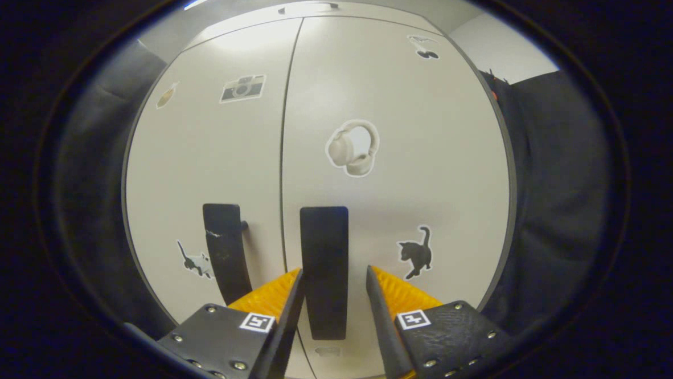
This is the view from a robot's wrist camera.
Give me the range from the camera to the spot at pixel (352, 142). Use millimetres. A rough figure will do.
Roughly 147 mm
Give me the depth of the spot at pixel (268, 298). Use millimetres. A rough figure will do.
Roughly 86 mm
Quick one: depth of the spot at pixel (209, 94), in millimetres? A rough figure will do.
Roughly 150 mm
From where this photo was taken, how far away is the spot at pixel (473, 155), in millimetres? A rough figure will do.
Roughly 149 mm
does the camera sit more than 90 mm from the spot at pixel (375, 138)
Yes
